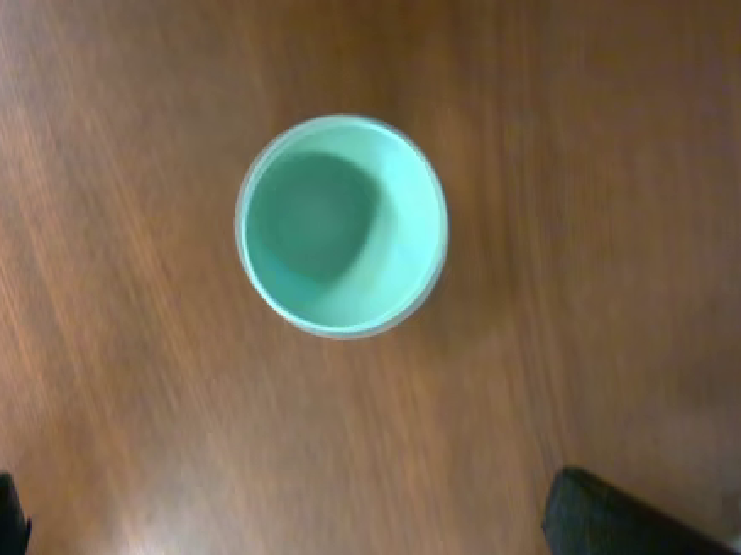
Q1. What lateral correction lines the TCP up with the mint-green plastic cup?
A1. right by 25 millimeters

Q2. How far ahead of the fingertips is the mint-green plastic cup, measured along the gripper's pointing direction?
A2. 195 millimeters

